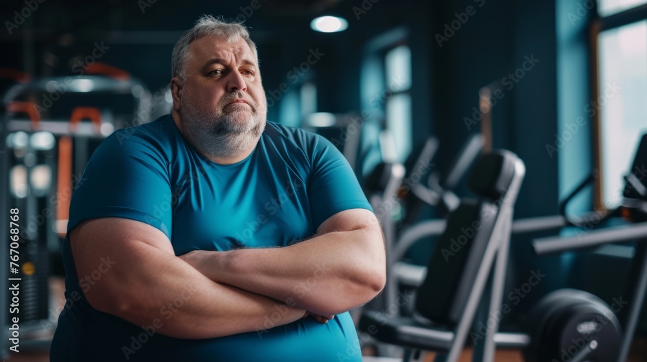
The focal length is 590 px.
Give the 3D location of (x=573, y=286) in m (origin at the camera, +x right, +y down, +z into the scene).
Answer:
(1.63, 0.69, 3.87)

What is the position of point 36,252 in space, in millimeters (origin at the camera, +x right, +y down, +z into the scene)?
(-1890, 471, 3916)

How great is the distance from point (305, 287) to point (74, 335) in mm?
466

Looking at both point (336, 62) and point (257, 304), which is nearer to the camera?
point (257, 304)

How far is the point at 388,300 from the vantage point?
3.05m

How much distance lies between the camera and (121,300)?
1.05 meters

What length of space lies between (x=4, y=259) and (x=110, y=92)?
21.7 ft

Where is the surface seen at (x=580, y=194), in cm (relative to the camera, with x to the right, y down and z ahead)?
(167, 9, 387)

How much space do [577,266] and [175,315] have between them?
3411 mm

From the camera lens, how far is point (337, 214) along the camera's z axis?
4.12 feet

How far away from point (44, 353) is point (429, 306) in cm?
262

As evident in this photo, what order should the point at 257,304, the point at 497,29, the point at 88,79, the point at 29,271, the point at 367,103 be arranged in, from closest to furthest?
the point at 257,304 → the point at 29,271 → the point at 497,29 → the point at 88,79 → the point at 367,103

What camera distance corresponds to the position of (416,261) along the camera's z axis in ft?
17.8

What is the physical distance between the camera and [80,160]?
7.47 m

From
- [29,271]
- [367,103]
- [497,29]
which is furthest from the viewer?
[367,103]

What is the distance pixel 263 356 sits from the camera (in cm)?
115

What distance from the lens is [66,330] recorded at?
3.91 feet

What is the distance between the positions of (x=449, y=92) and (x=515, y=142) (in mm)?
1054

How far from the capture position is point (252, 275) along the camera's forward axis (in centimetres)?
110

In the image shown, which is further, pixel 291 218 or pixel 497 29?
pixel 497 29

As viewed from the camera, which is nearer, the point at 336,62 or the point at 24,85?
the point at 24,85

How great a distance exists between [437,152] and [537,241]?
320 cm

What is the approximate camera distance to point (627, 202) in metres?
2.32
